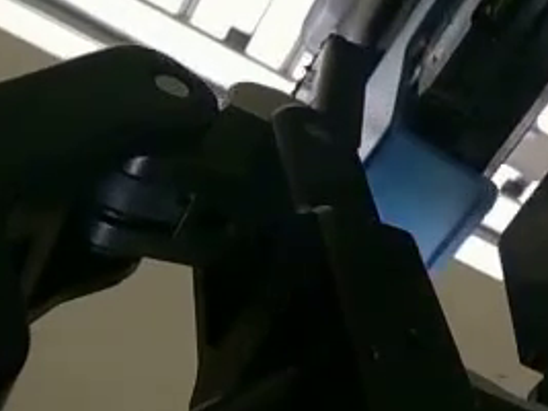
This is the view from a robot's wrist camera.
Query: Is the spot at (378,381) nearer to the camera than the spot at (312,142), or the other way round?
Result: the spot at (378,381)
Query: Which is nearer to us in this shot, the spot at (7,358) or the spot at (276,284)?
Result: the spot at (7,358)
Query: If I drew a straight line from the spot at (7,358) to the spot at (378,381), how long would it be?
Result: 3.2 centimeters
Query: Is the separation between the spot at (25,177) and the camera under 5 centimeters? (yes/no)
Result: no
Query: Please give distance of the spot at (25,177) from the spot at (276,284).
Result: 3.0 centimeters
